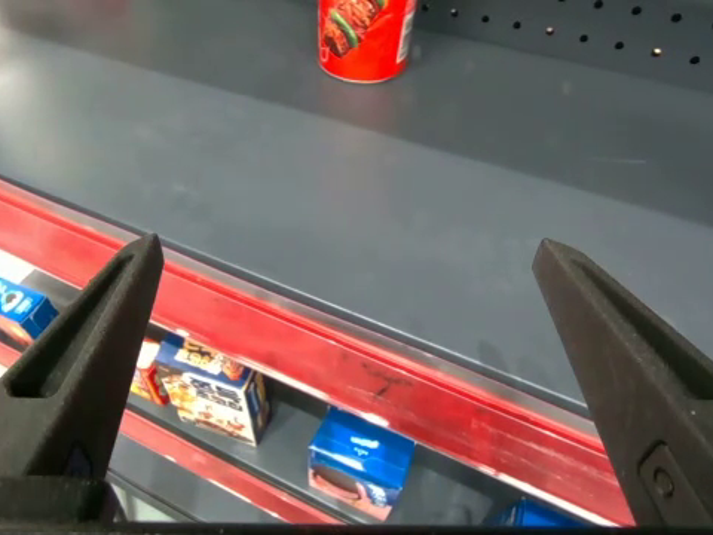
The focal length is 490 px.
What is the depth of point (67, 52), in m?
0.39
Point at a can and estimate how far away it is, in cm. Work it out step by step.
Location: (364, 31)
Endpoints: (318, 41), (409, 41)
Size in pixels = 409 - 318 = 91 px
Physical size ~ 6.8 cm
Depth = focal length * physical size / size in pixels = 490 * 6.8 / 91 = 36.6 cm
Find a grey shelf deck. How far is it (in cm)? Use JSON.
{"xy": [376, 195], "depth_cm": 30.7}
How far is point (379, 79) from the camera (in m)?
0.38
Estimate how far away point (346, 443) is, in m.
0.44
